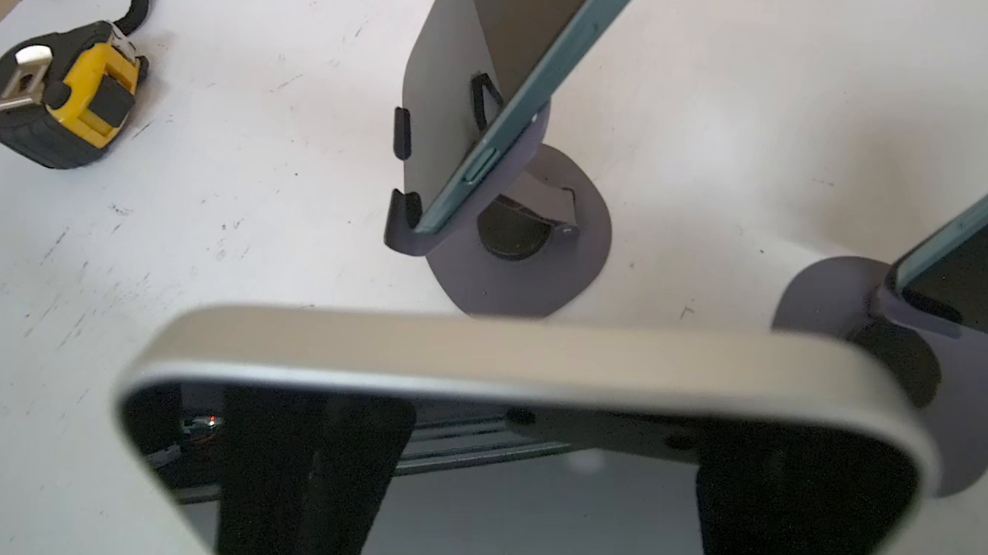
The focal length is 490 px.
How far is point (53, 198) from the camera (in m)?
0.256
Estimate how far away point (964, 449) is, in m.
0.179
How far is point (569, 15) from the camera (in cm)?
9.6
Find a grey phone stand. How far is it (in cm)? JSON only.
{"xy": [518, 251], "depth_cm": 21.8}
